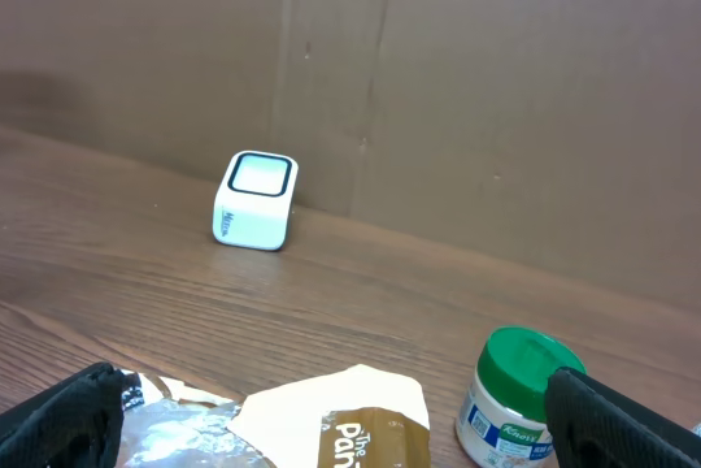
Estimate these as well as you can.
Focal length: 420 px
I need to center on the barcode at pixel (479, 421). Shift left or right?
right
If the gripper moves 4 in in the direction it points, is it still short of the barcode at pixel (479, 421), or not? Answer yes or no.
yes
